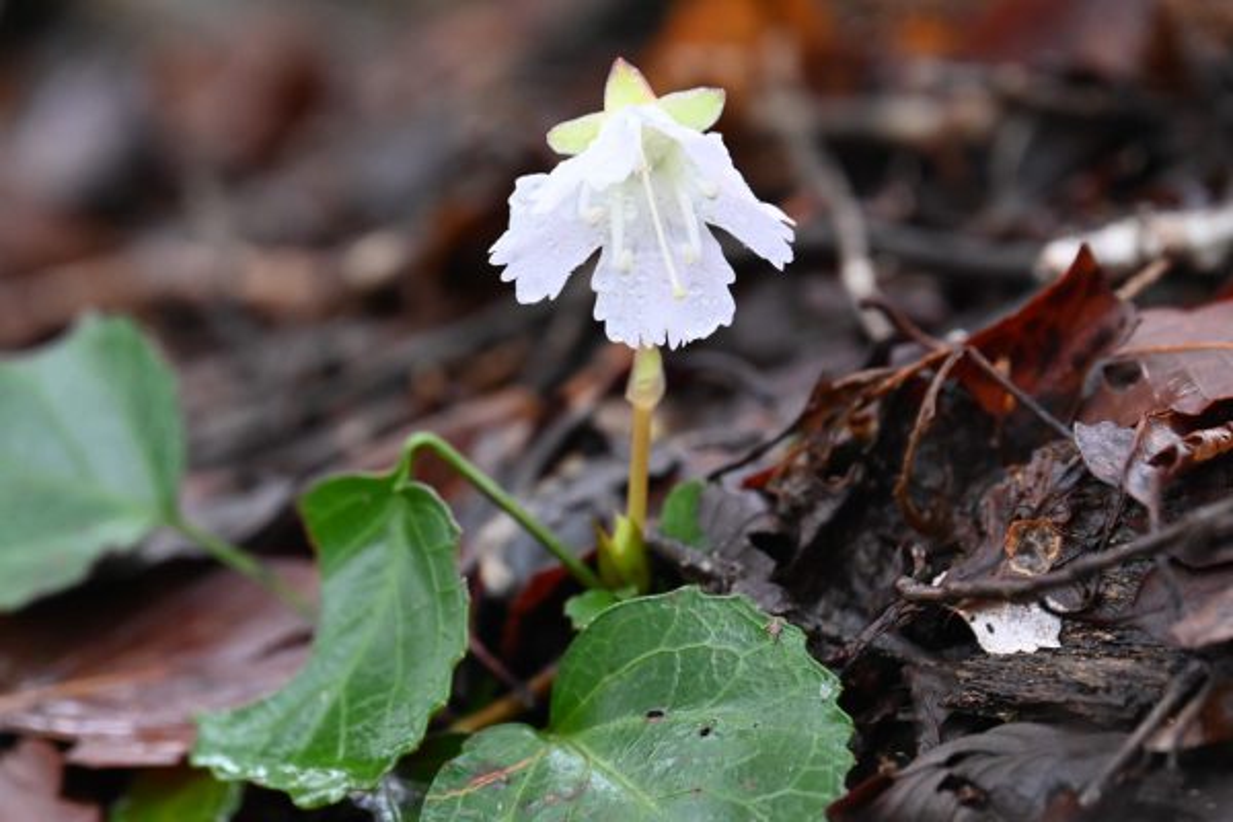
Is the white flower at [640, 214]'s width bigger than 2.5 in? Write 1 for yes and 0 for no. 0
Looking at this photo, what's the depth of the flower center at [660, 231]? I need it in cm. 18.5 cm.
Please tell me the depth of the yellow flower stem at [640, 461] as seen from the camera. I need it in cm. 19.9 cm.
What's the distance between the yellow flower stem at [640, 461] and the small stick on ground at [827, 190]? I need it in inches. 4.5 in.
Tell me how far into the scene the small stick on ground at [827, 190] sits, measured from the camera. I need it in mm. 303 mm.
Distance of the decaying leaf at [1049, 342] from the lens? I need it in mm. 206 mm.
